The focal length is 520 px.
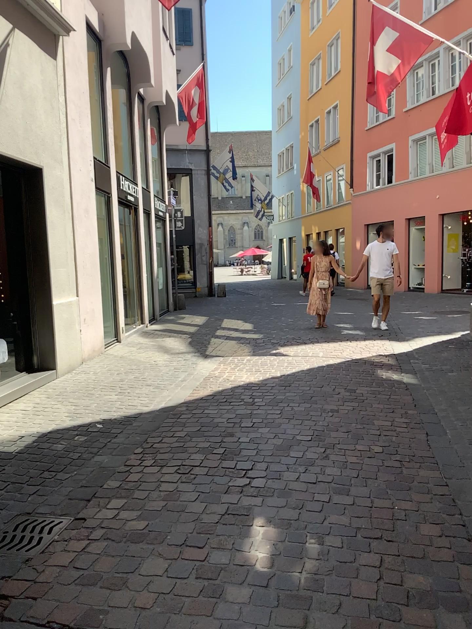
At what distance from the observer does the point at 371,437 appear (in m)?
3.84

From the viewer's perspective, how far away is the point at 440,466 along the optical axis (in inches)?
131

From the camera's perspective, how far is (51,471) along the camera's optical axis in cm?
342

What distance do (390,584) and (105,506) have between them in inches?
61.4

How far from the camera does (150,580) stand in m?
2.21

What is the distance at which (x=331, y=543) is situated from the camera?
96.9 inches

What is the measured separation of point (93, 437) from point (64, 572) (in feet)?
5.77

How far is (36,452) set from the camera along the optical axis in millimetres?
3727

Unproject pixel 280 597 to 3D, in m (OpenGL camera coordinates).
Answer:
(0.17, -1.13, -2.08)

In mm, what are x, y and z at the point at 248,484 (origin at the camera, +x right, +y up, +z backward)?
(67, -1015, -3104)

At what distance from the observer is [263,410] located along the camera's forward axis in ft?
14.9

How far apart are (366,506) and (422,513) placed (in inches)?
11.3

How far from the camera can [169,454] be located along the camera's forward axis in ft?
11.9

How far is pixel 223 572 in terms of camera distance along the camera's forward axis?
2238mm

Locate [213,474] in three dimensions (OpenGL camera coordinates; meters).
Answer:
(-0.14, -1.01, -3.27)
